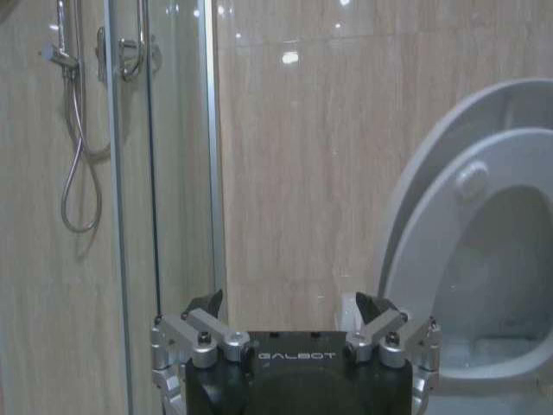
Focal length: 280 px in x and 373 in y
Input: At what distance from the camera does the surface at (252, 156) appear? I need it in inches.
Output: 37.4
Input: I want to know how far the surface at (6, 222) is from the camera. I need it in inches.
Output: 40.7
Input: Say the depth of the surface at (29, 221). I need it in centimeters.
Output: 102.5
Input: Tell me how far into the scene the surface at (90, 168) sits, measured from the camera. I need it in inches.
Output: 39.4
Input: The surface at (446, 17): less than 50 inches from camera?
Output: Yes.
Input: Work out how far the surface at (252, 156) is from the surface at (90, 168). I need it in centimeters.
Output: 59.0
